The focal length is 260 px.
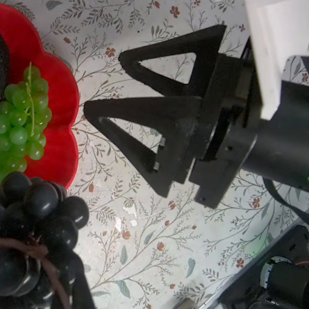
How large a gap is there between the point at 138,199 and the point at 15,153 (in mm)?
191

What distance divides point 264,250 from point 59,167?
379 millimetres

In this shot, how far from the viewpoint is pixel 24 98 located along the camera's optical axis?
234mm

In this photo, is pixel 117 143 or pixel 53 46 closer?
pixel 117 143

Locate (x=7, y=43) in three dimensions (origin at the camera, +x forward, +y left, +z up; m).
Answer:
(0.265, 0.167, 0.121)

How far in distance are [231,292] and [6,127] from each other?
408 mm

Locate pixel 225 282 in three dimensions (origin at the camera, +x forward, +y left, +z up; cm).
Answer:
(46.7, -9.7, -18.2)

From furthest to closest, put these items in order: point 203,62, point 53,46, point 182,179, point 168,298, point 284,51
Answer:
1. point 168,298
2. point 53,46
3. point 203,62
4. point 182,179
5. point 284,51

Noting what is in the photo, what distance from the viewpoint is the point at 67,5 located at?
32.8 centimetres

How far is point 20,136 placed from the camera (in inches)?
9.21

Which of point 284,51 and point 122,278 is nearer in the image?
point 284,51

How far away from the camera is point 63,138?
11.30 inches

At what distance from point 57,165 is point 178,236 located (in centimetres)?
21.6

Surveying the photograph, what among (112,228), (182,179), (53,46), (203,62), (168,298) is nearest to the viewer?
(182,179)

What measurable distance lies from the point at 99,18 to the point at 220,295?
427 mm

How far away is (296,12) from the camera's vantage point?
13.7 centimetres

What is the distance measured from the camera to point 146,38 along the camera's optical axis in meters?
0.395

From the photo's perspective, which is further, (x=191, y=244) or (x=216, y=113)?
(x=191, y=244)

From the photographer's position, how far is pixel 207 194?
180mm

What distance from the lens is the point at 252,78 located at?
0.171 m

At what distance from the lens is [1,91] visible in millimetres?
240

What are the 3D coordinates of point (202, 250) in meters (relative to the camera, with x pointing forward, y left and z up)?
(0.445, -0.064, -0.134)

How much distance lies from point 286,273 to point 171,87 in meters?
0.362
